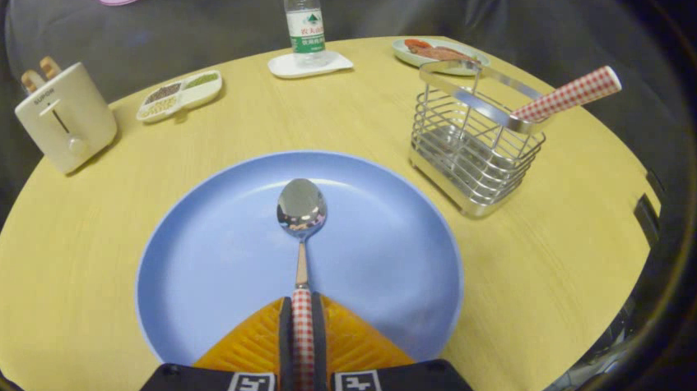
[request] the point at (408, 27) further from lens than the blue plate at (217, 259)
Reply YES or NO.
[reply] YES.
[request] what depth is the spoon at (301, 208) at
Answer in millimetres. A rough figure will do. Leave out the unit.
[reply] 190
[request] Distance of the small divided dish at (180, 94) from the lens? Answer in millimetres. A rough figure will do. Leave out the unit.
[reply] 358
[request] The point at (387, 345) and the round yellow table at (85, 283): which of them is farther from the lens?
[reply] round yellow table at (85, 283)
